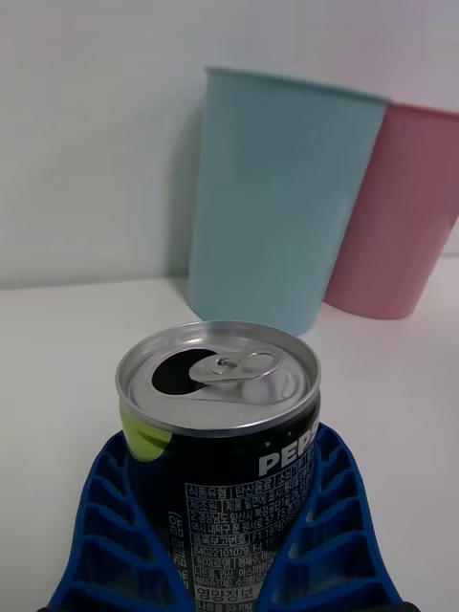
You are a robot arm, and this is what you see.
### What's the range from the camera to the light blue bin at (278,195) in centimeters? Use a full sentence.
In this image, the depth of the light blue bin at (278,195) is roughly 30.9 centimeters.

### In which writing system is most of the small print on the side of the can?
Korean script (Hangul)

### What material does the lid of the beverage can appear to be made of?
The lid appears to be made of metal, probably aluminum.

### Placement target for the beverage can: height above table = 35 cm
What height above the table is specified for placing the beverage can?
35 cm

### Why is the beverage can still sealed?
The beverage can is not sealed; its top has been opened.

### Distance between the pink bin at (396,210) and the spot at pixel (26,272) please
Measure in centimeters. Use a full sentence.
From the pink bin at (396,210) to the spot at pixel (26,272) it is 39.2 centimeters.

